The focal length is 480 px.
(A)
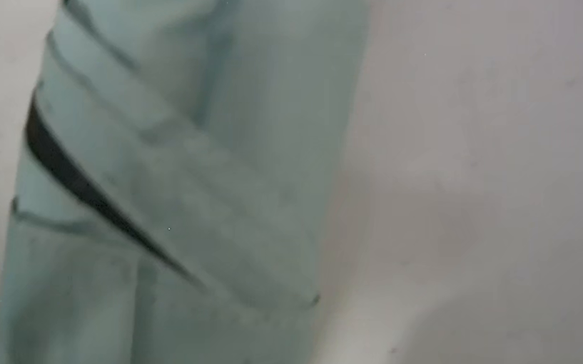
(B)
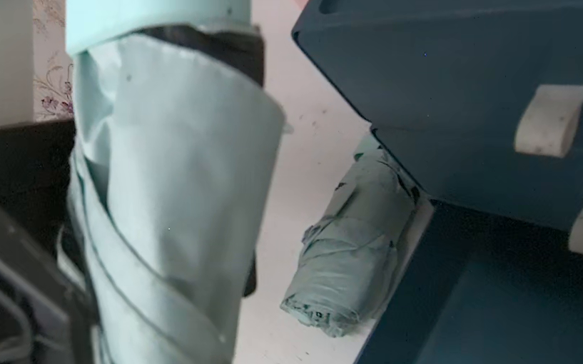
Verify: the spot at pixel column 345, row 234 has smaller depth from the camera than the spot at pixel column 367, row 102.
no
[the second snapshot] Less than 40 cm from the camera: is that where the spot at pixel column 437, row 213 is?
yes
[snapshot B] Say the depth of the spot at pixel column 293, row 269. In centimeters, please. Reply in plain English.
The depth is 44.6 cm.
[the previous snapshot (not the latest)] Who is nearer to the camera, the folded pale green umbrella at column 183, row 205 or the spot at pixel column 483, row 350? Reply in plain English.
The folded pale green umbrella at column 183, row 205.
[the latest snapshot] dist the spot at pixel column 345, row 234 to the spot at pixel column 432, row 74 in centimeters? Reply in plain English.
~17.6 cm
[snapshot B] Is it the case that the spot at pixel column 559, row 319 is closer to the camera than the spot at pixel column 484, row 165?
no
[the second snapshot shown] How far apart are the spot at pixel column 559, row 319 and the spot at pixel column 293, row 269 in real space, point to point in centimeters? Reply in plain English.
The distance is about 18.6 cm.
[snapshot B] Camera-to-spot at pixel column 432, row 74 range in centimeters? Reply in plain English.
I'd say 20.7 cm.
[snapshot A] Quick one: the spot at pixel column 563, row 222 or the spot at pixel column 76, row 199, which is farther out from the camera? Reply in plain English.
The spot at pixel column 563, row 222 is further away.
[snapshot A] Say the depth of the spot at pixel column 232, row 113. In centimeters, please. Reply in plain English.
The depth is 8.7 cm.
